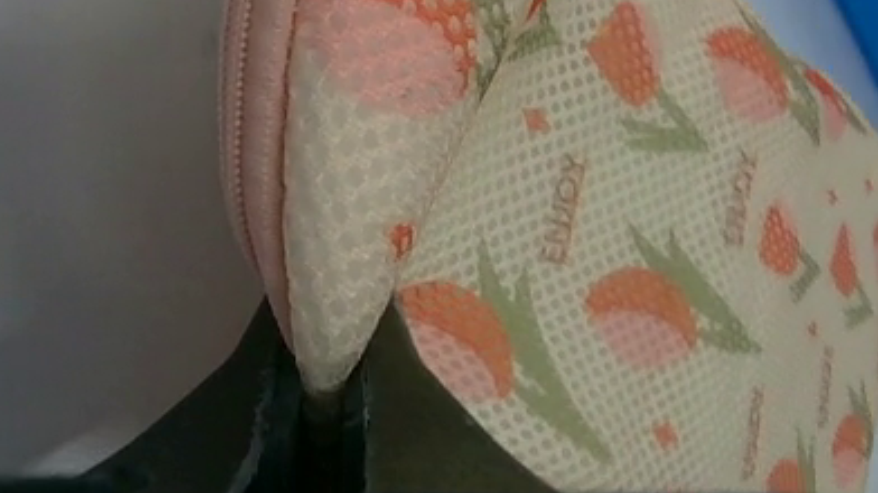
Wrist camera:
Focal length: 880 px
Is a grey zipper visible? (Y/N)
N.
